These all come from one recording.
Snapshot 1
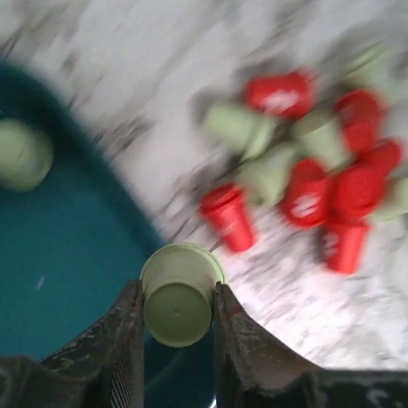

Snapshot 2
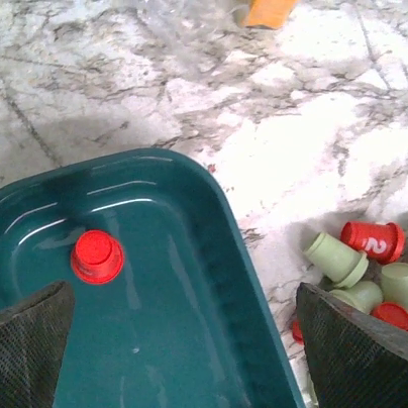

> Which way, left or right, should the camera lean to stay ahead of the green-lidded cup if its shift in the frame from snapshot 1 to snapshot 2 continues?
Right
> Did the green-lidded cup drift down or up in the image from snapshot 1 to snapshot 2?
Down
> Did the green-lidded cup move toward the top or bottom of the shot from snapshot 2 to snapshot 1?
Top
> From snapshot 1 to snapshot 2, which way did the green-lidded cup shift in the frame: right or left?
Right
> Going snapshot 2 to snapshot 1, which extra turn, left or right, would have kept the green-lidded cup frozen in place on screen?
Left
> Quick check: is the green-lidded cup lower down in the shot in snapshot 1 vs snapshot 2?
No
